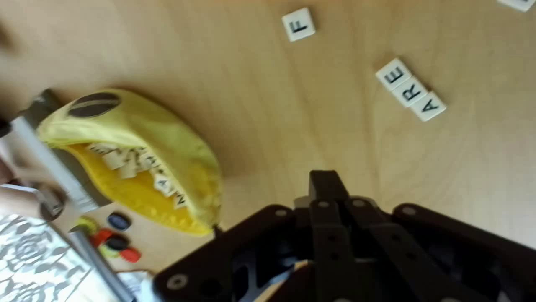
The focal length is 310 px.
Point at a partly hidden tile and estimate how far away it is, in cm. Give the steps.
Position in the image: (410, 91)
Edges: (402, 82), (416, 101)
Span in pixels = √((416 − 402)² + (101 − 82)²) = 24 px
Physical span ≈ 1.8 cm
Distance = focal length × physical span / span in pixels = 310 × 1.8 / 24 = 23.2 cm
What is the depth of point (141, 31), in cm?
24.9
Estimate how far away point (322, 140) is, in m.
0.269
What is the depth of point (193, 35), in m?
0.241
